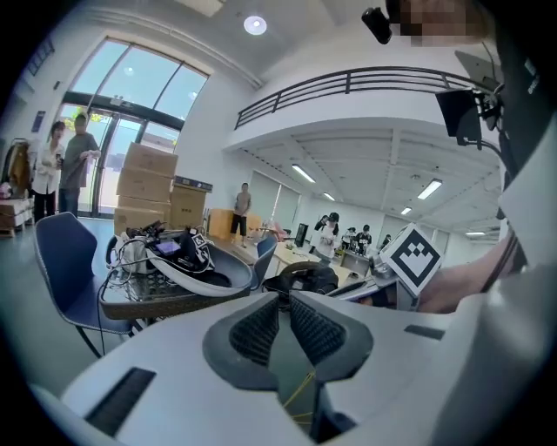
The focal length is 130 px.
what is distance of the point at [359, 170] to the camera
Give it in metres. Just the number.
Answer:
2.776
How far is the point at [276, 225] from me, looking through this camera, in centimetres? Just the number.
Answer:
471.1
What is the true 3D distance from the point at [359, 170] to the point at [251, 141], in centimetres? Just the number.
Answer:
259.0
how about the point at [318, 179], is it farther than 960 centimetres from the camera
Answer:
nope
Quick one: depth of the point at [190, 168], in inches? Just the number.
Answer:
106.4
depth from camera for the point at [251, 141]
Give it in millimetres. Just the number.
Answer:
2494
